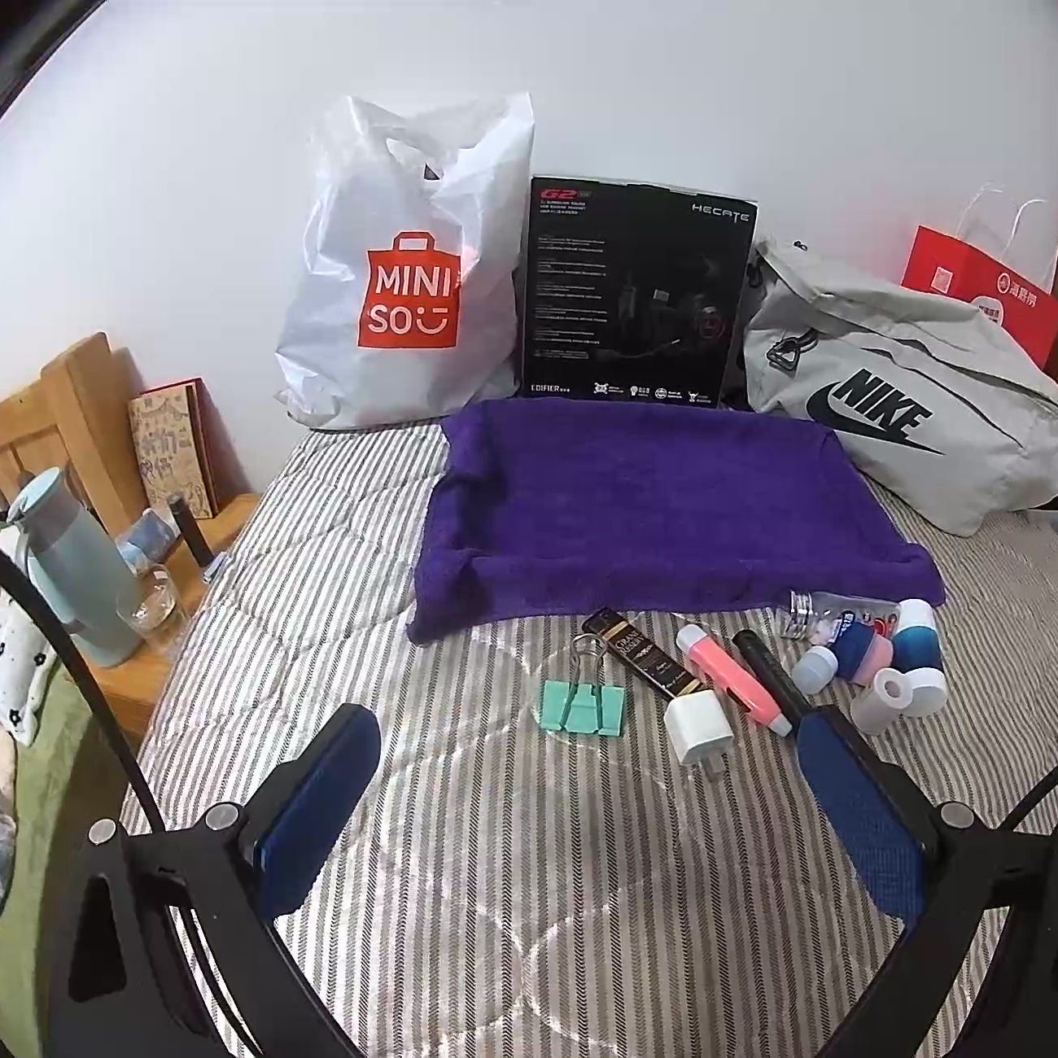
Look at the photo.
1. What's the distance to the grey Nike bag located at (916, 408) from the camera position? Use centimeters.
37.3 centimeters
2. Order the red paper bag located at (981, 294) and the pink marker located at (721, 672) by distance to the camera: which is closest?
the pink marker
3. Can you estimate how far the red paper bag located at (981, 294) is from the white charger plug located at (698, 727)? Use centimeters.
56.4 centimeters
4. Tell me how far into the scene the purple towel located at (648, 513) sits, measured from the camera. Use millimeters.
376 millimeters
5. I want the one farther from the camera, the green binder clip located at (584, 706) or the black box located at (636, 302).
the black box
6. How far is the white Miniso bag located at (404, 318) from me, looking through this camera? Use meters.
0.358 meters
